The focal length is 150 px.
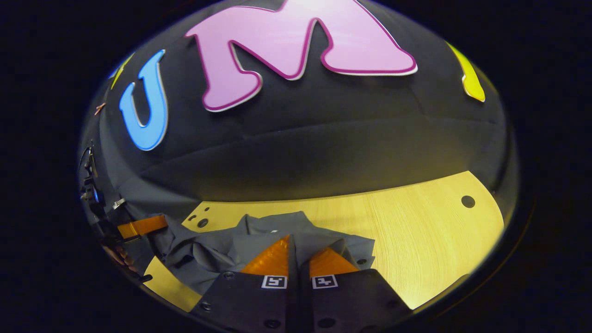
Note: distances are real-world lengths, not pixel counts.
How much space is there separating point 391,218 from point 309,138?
11.37 inches

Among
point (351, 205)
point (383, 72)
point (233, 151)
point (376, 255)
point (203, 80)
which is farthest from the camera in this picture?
point (351, 205)

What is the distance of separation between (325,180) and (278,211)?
0.617 feet

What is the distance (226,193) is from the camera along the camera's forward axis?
45.7cm

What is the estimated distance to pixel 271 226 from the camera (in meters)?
0.361

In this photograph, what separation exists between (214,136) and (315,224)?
332 mm

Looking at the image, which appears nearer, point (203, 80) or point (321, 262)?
point (321, 262)

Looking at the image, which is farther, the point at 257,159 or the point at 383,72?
the point at 257,159

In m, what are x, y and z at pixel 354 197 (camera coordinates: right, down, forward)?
(0.165, 0.089, 0.397)

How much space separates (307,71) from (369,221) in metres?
0.370

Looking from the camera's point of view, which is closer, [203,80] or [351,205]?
[203,80]

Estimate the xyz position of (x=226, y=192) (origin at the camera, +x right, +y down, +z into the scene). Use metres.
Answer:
(-0.234, 0.081, 0.448)

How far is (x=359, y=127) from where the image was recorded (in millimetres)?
237

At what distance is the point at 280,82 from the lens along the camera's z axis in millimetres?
188

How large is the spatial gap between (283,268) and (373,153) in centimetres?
28.4

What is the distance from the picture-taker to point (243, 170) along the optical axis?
1.142 ft

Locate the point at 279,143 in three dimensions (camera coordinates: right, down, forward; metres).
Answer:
(-0.033, -0.059, 0.277)

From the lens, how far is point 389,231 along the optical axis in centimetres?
25.9

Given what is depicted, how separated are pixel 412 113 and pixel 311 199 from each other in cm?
37.2

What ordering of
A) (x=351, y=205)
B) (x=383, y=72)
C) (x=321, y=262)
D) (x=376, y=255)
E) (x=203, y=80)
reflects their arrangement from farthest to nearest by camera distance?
1. (x=351, y=205)
2. (x=376, y=255)
3. (x=203, y=80)
4. (x=383, y=72)
5. (x=321, y=262)

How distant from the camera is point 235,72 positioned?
17.2cm

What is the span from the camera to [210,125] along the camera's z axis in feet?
0.815

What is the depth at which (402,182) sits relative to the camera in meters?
0.344
